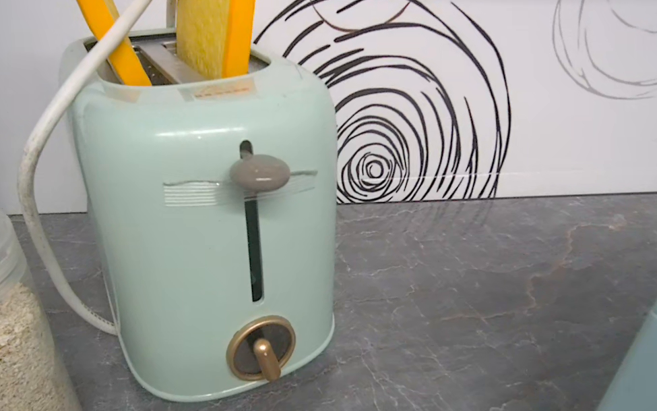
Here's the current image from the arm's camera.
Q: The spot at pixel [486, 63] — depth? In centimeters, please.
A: Approx. 50.6 centimeters
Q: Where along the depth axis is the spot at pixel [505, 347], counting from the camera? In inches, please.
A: Approx. 12.4 inches
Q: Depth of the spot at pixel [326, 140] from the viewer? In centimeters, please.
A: Approx. 22.4 centimeters
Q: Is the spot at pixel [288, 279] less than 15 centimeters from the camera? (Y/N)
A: N
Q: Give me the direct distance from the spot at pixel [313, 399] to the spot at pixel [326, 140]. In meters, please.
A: Approx. 0.146 meters
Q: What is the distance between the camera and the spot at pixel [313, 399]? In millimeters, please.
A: Approx. 265 millimeters
